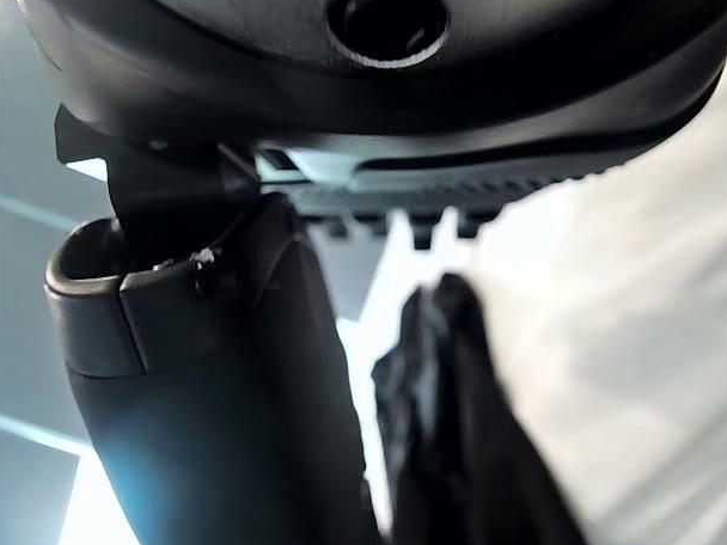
Question: Measure how far the spot at pixel column 66, row 244 and the spot at pixel column 289, row 444 are from each other. Use meters.
Answer: about 0.05 m

Question: Measure how far the spot at pixel column 618, row 402 and the spot at pixel column 208, row 464 are from each other. Use meters.
Answer: about 0.19 m

Question: Measure how far the spot at pixel column 692, row 497 and the spot at pixel column 679, row 418 are from each other. Use meters.
Answer: about 0.03 m

Question: Tell me the distance from the camera to the spot at pixel column 692, row 497. Use meters.
Answer: about 0.15 m

Question: How far is the spot at pixel column 604, row 323 from where the picture was taken in meters?
Answer: about 0.19 m

Question: Give me the depth of the spot at pixel column 208, row 464. Use meters.
Answer: about 0.06 m

Question: Is the distance from the camera to the spot at pixel column 66, row 244 smaller than the distance from the camera to the spot at pixel column 618, row 402?
Answer: yep

Question: Estimate how far from the lens the spot at pixel column 289, row 444 is. Use meters.
Answer: about 0.07 m

